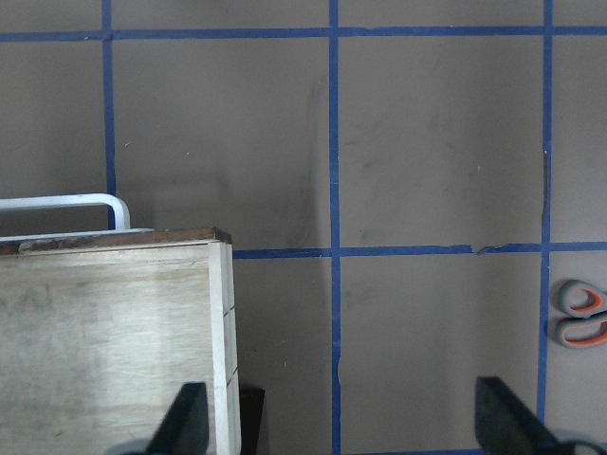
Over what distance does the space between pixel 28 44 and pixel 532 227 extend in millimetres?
584

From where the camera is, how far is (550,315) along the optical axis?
50.6 cm

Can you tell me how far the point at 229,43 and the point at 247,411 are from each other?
38.9 cm

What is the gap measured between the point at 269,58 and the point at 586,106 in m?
0.356

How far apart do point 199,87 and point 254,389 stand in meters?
0.340

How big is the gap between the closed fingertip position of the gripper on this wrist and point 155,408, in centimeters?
26.8

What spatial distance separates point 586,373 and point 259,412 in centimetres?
38.1

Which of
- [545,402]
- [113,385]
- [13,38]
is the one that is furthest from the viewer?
[545,402]

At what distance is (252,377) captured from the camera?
0.500 meters

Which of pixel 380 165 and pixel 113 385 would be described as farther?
pixel 380 165

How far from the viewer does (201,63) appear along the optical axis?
0.472 meters

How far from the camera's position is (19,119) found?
47.0cm

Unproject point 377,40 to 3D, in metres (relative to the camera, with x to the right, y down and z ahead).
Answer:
(0.079, -0.205, 0.477)

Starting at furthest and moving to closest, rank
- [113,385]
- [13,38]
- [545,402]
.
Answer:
1. [545,402]
2. [13,38]
3. [113,385]

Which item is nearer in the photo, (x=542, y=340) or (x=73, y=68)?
(x=73, y=68)

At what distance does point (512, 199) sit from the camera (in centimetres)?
49.5

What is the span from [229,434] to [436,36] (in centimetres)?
44.1

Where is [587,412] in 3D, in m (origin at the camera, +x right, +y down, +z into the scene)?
(0.333, 0.216, 0.515)

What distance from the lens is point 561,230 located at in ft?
1.637

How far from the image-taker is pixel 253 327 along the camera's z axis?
0.496 m

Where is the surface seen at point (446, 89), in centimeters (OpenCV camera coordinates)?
(15.5, -15.4, 48.3)

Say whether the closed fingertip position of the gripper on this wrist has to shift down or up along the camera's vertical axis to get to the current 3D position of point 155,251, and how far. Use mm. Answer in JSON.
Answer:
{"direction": "up", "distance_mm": 40}

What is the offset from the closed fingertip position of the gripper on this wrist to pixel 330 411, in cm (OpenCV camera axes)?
(1.7, 15.2, 34.5)

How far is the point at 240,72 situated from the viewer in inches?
18.67

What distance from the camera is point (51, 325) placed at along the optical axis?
0.373 metres

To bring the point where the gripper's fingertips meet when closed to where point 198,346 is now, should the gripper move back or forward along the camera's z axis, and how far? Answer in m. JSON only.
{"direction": "forward", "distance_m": 0.214}

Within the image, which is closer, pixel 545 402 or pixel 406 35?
pixel 406 35
